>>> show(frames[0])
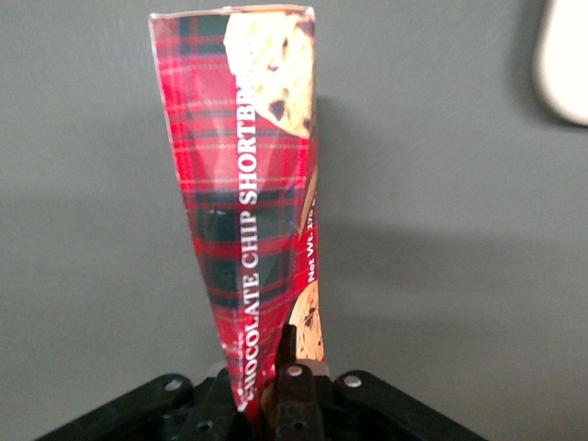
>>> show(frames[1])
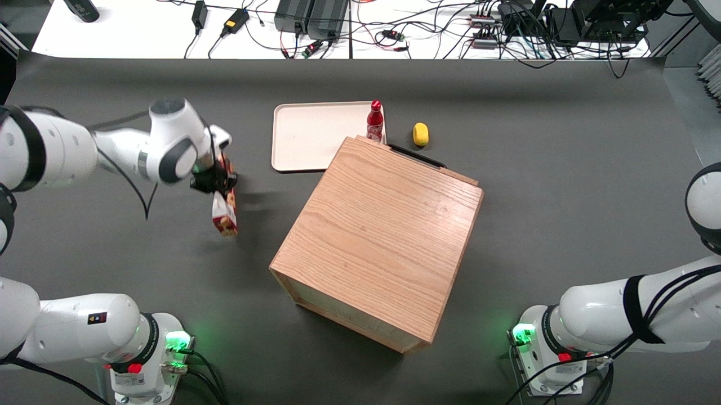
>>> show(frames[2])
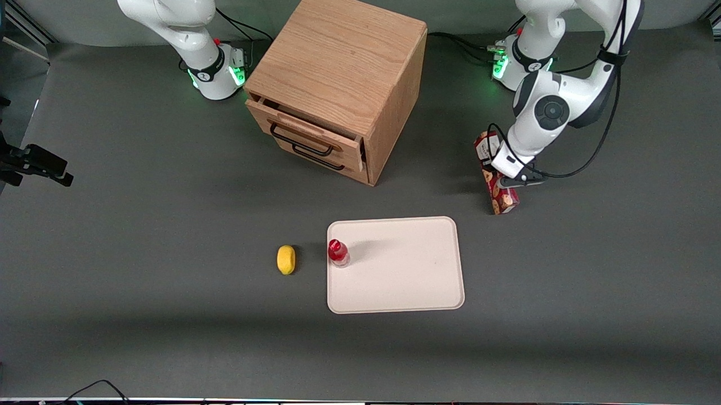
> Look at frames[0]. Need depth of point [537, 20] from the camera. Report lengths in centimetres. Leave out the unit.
18.6
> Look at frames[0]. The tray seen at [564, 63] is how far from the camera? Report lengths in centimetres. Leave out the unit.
18.9
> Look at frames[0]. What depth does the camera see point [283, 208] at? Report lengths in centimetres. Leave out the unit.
8.7
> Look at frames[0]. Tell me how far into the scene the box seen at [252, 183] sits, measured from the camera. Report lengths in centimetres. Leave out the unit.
8.1
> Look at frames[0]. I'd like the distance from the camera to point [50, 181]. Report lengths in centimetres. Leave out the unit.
20.6
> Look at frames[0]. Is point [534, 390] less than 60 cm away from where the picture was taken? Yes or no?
Yes
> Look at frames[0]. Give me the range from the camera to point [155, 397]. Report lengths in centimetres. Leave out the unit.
10.2
